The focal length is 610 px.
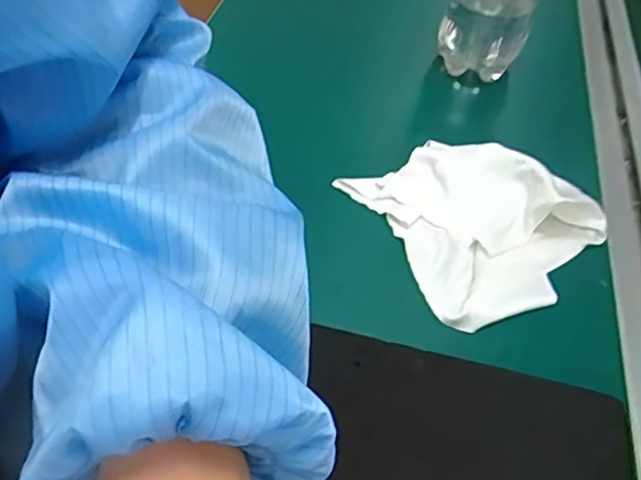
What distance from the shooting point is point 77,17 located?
0.219 m

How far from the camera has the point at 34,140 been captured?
0.254 meters

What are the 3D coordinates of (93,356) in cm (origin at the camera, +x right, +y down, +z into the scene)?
(-7.0, 3.6, 18.7)

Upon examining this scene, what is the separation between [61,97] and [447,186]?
220 mm

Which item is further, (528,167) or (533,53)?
(533,53)

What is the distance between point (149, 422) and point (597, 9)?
750 millimetres

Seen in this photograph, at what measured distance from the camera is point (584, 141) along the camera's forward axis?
2.194 feet

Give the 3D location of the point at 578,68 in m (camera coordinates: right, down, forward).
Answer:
(0.240, -0.159, 0.584)

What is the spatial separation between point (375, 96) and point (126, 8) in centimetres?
55.0

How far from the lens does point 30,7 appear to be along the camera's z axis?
207mm

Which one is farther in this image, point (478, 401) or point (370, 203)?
point (370, 203)

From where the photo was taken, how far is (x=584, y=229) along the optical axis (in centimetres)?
35.7

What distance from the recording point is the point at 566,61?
22.56 inches

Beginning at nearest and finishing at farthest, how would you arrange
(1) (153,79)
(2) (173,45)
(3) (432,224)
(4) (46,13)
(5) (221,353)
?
(5) (221,353), (4) (46,13), (1) (153,79), (2) (173,45), (3) (432,224)

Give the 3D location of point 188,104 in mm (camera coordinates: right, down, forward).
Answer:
(-59, -61, 275)

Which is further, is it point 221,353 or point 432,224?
point 432,224

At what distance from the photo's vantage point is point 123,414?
0.541 feet

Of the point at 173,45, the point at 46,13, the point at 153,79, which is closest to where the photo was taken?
the point at 46,13

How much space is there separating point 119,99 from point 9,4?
0.228 ft

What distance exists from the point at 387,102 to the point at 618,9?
276 mm

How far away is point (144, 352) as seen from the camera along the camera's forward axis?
0.563ft

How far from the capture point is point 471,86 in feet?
1.514

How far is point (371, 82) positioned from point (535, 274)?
0.476m
